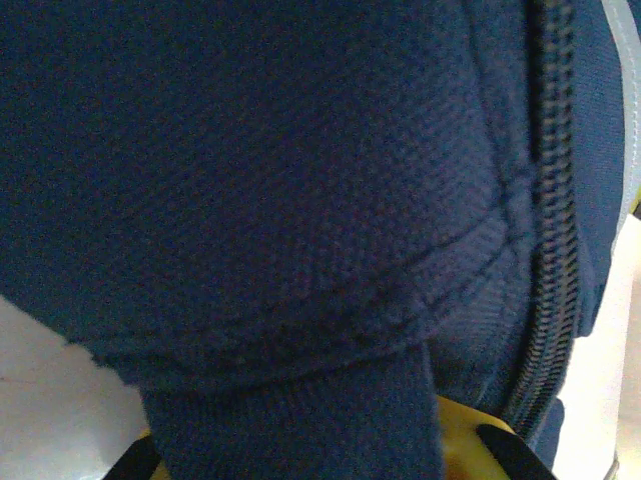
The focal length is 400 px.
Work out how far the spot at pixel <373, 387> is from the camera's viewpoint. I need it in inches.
2.3
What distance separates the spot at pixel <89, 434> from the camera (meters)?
0.091
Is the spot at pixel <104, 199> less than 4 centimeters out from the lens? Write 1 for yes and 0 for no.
0
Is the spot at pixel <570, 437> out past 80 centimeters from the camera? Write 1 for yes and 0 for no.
0
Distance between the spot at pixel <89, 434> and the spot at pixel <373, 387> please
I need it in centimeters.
7.4
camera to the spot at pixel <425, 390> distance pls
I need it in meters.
0.061
